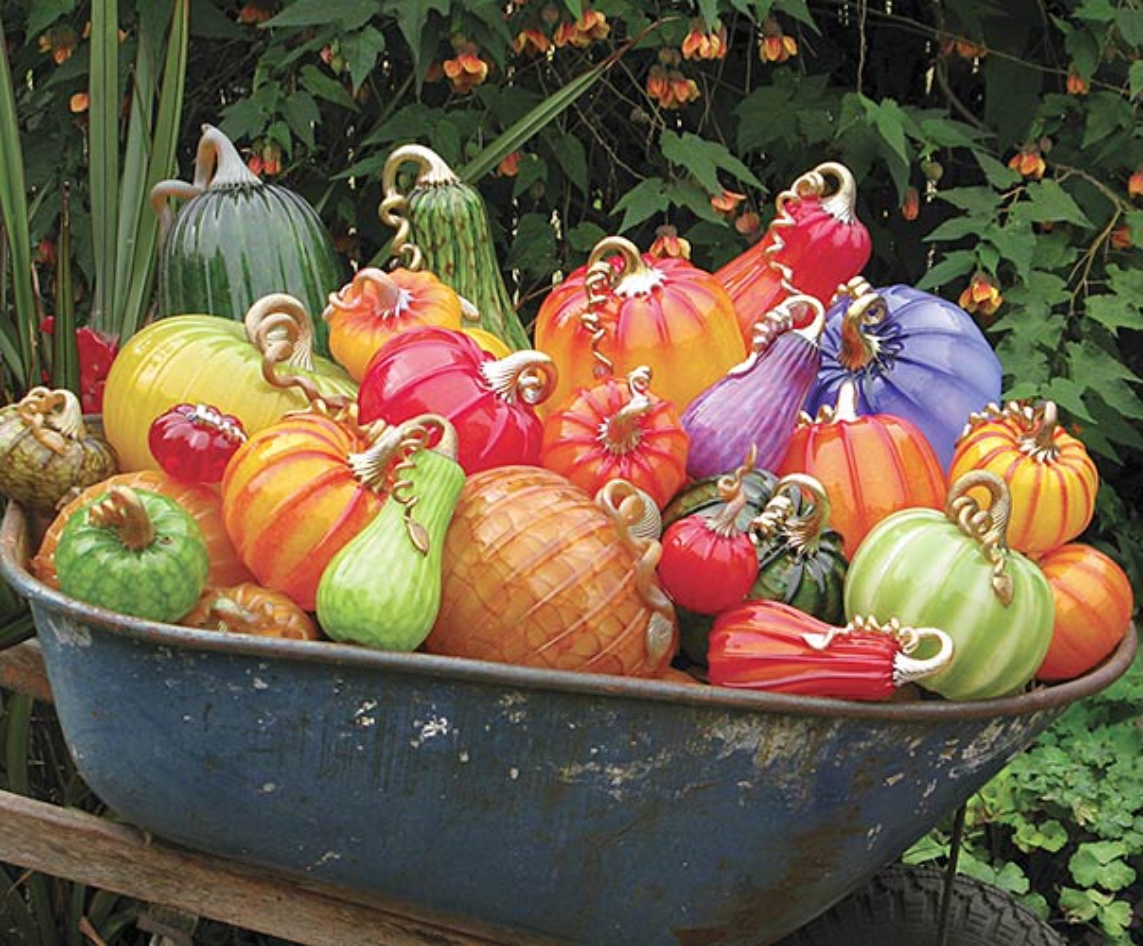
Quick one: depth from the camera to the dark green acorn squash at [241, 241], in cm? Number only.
239.4
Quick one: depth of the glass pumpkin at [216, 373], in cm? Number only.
209.8
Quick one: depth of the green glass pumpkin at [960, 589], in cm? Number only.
192.0
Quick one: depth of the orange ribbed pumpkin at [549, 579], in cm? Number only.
192.9
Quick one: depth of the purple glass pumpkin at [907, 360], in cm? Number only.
224.3
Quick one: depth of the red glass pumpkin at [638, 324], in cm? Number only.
216.8
